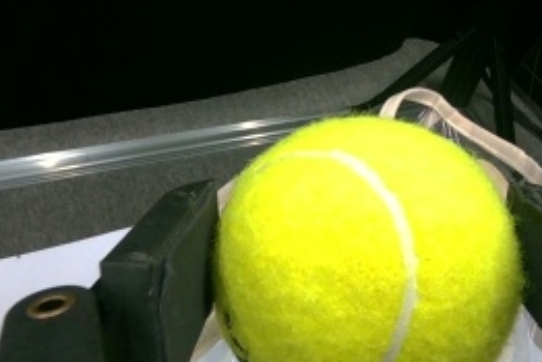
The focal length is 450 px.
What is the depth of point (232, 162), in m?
1.303
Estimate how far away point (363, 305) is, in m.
0.075
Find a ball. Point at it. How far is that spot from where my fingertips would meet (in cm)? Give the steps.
Where the fingertips would meet: at (359, 210), depth ≈ 11.2 cm
Ball: at (367, 267), depth ≈ 7.4 cm
Ahead = object depth - fingertip depth = 7.4 - 11.2 = -3.8 cm
Right of the fingertips ≈ -0.2 cm
Down from the fingertips ≈ 0.7 cm
Distance = sqrt(ahead^2 + right^2 + down^2) = sqrt((-3.8)^2 + (-0.2)^2 + 0.7^2) = 3.9 cm
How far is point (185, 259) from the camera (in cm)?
7.7
